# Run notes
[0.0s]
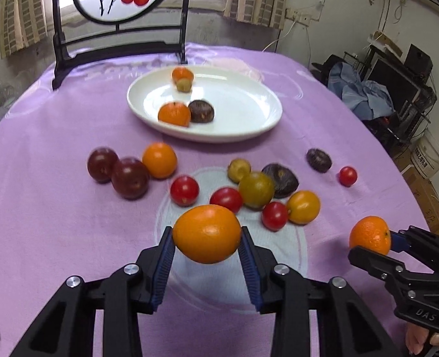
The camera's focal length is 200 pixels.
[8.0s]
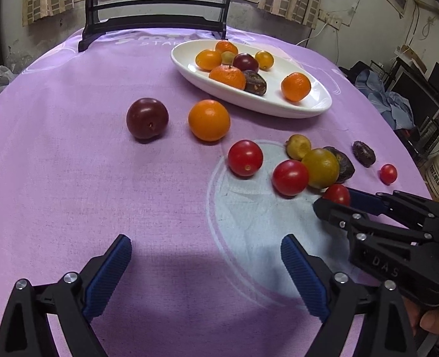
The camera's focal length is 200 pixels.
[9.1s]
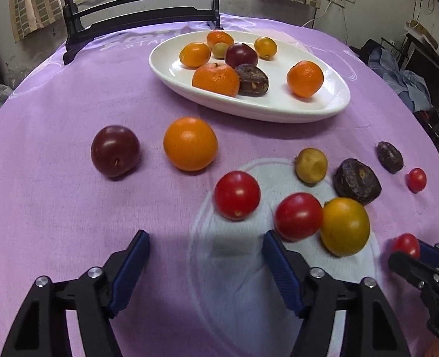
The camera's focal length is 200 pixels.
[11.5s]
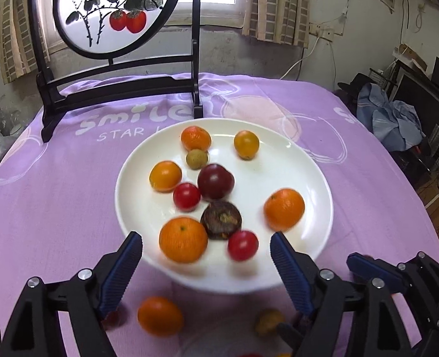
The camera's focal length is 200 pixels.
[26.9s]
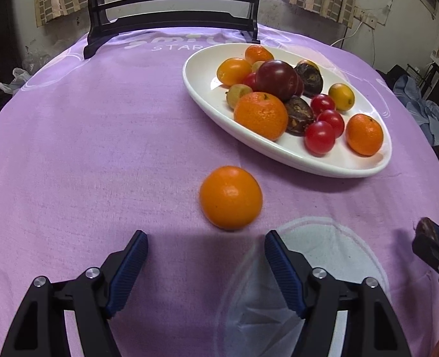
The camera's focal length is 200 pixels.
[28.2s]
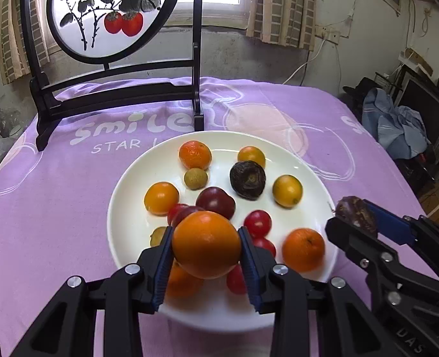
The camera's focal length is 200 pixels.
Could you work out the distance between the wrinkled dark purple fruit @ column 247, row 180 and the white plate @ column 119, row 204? Roughly 14.6 cm
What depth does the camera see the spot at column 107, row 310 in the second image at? Roughly 8.5 cm
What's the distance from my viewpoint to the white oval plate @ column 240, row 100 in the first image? Roughly 34.8 cm
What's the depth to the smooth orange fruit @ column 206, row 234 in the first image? Roughly 9.6 cm
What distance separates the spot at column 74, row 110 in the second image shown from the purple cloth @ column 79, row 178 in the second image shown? Roughly 10.8 cm
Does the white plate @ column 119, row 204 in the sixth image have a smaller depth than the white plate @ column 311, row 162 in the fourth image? Yes
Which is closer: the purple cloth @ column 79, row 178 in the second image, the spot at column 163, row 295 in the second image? The spot at column 163, row 295 in the second image
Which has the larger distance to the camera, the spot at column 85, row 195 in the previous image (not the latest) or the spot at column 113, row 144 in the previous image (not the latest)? The spot at column 113, row 144 in the previous image (not the latest)
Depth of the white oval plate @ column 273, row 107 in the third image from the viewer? Roughly 13.7 cm
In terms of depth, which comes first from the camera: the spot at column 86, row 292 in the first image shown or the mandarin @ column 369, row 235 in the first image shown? The spot at column 86, row 292 in the first image shown
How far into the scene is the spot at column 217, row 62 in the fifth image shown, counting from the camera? Roughly 22.6 cm
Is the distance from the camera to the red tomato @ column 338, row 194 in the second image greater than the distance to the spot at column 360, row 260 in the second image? Yes
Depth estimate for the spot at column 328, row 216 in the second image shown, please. Roughly 14.6 cm
